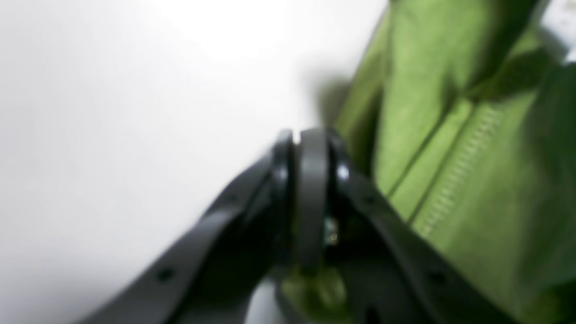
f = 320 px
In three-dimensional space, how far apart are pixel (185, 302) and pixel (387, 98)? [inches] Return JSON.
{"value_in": 4}

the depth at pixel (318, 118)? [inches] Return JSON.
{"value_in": 5}

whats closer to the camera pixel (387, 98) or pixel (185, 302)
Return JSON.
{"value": "pixel (185, 302)"}

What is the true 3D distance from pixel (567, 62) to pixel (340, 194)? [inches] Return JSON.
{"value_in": 5}

